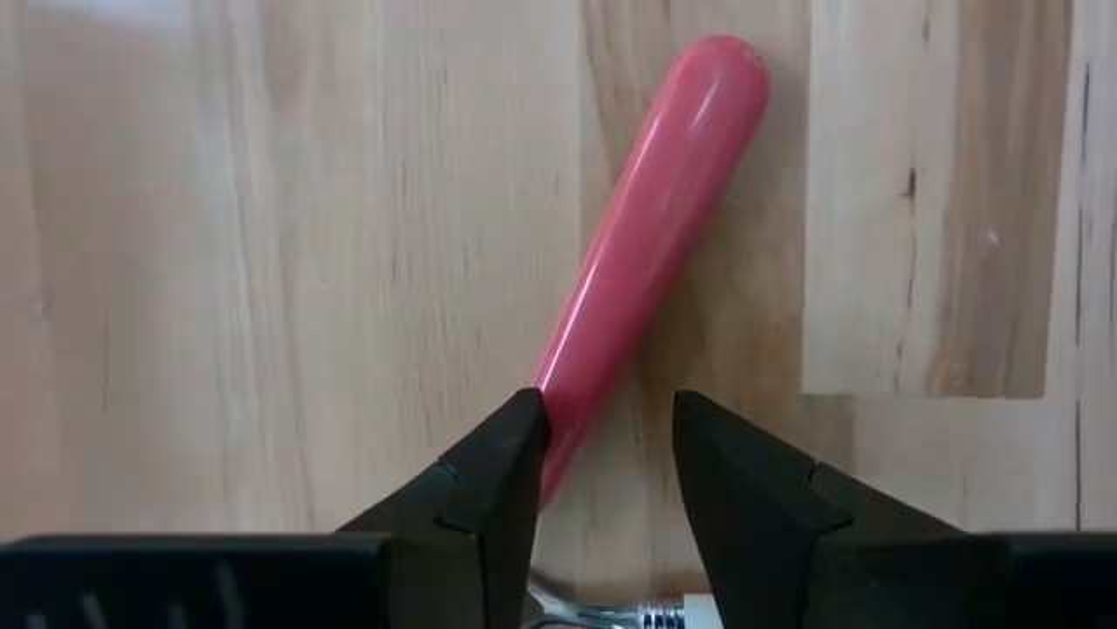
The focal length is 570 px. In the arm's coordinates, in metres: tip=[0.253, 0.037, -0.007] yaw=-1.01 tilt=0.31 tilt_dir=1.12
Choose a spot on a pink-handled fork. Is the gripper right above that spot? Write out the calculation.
Pink-handled fork: pixel (646, 245)
Where the gripper would land: (616, 413)
Offset right in the picture ≈ 0.006 m
Offset up in the picture ≈ 0.033 m
Picture right, in the arm's axes = (cos(yaw), sin(yaw)) = (cos(-1.01), sin(-1.01)) = (0.532, -0.847)
Picture up, in the arm's axes = (-sin(yaw), cos(yaw)) = (0.847, 0.532)
Move = offset right × picture right + offset up × picture up = 0.006 × (0.532, -0.847) + 0.033 × (0.847, 0.532) = (0.031, 0.012) m
New position = tip + move = (0.253, 0.037) + (0.031, 0.012) = (0.284, 0.049) m
Distance to move = √(0.031² + 0.012²) = 0.033 m
Lined up (within 0.02 m)? 0.033 ≥ 0.02, so no
